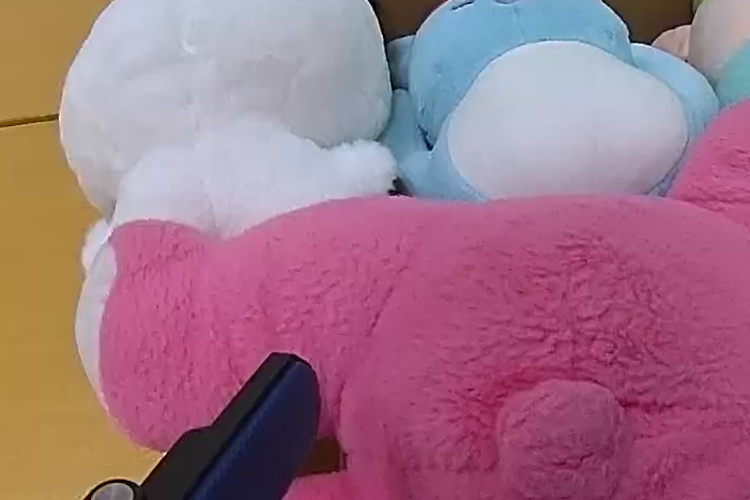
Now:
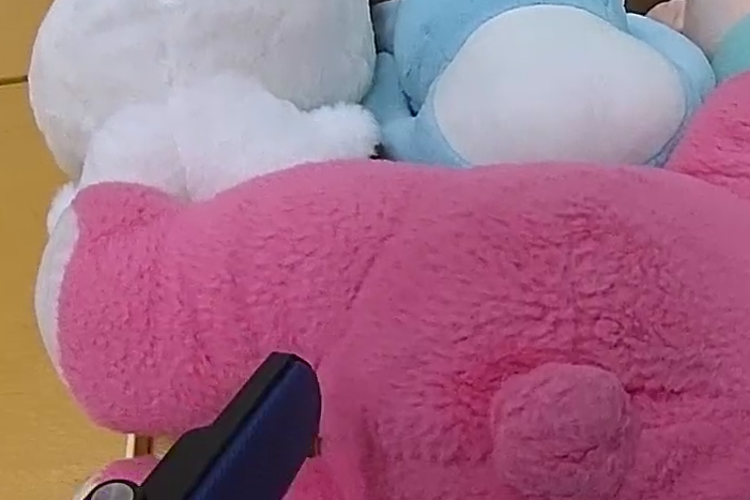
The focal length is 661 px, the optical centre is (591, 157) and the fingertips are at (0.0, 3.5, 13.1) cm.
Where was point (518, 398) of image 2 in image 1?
[520, 412]
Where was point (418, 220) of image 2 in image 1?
[431, 253]
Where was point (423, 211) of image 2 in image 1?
[436, 245]
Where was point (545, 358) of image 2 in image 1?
[546, 375]
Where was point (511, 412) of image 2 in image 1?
[514, 424]
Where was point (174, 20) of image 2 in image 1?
[199, 68]
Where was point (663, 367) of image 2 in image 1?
[655, 383]
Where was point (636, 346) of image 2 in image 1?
[629, 364]
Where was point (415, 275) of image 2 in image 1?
[429, 304]
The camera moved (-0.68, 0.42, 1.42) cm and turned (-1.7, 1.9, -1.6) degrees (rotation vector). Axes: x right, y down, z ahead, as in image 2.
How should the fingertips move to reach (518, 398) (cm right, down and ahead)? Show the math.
Same point in image 1: (520, 412)
Lens distortion: significant, but it mostly cancels in the depth
With the camera's turn undone = (520, 412) rotated by (1.7, -1.9, 1.6) degrees = (492, 388)
Parallax in x = 492 - 518 = -26 px
Pixels from centre = 492 - 591 = -99 px
Depth = (focal length × move right - pixels from centre × move ahead) / parallax = (661 × (-0.68) - (-99) × 1.42) / (-26) = (-449.48 - (-140.58)) / (-26) = -308.9 / (-26) = 11.9 cm
Right of the camera ≈ -1.4 cm
Down from the camera ≈ 4.5 cm
Offset = (right, down, depth) - fingertips = (-1.4, 4.5, 11.9) - (0.0, 3.5, 13.1) = (-1.4, 1.0, -1.2) cm
Between the fingers? yes
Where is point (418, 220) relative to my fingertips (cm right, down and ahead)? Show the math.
Same point in image 1: (431, 253)
Lens distortion: small
With the camera's turn undone = (431, 253) rotated by (1.7, -1.9, 1.6) degrees = (406, 229)
Parallax in x = 406 - 418 = -12 px
Pixels from centre = 406 - 591 = -185 px
Depth = (focal length × move right - pixels from centre × move ahead) / parallax = (661 × (-0.68) - (-185) × 1.42) / (-12) = (-449.48 - (-262.7)) / (-12) = -186.78 / (-12) = 15.6 cm
Right of the camera = (x - centre x) × depth / focal length = (418 - 591) × 15.6 / 661 = -4.1 cm
Down from the camera = (y - centre y) × depth / focal length = (220 - 157) × 15.6 / 661 = 1.5 cm
Offset = (right, down, depth) - fingertips = (-4.1, 1.5, 15.6) - (0.0, 3.5, 13.1) = (-4.1, -2.0, 2.5) cm
Between the fingers? no
